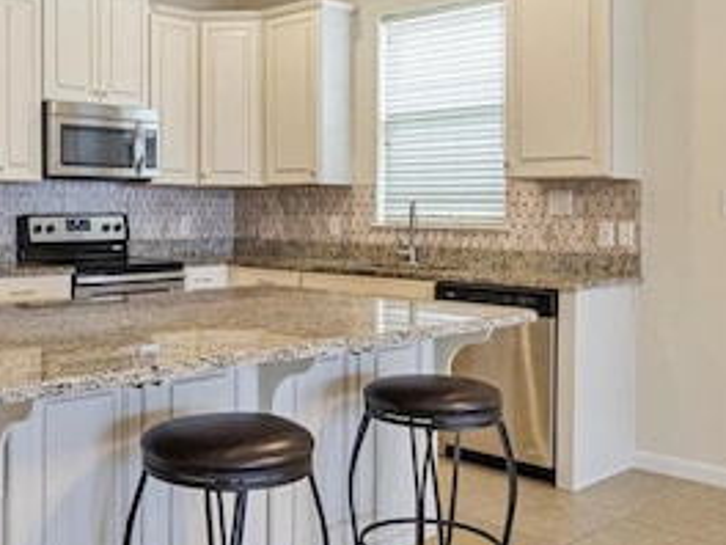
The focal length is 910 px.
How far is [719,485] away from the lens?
167 inches

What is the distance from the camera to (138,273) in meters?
4.79

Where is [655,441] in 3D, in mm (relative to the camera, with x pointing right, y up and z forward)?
(1284, -748, 4445)

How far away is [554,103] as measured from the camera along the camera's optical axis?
170 inches

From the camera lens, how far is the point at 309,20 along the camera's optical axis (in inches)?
209

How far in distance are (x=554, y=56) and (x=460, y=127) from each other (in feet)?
2.80

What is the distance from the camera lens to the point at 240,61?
551 cm

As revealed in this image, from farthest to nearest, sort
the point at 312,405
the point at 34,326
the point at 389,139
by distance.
1. the point at 389,139
2. the point at 312,405
3. the point at 34,326

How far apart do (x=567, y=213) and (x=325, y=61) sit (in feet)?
5.47

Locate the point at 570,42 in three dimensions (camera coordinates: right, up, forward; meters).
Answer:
(0.92, 1.05, 4.24)

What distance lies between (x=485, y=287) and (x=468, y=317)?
59.0 inches

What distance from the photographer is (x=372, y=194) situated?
5.47 meters

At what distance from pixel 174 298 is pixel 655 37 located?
2.65 metres

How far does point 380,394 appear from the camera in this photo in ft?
8.36

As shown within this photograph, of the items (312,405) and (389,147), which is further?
(389,147)

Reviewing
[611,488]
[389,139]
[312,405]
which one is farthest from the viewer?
[389,139]

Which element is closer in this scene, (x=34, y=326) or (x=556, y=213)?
(x=34, y=326)

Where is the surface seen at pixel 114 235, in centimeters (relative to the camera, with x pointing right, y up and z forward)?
(-149, 22, 527)

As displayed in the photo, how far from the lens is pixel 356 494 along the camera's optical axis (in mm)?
2950

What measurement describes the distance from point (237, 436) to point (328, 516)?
0.99m

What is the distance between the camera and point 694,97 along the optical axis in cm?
422

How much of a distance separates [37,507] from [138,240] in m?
3.68

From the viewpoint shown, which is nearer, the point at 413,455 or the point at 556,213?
the point at 413,455
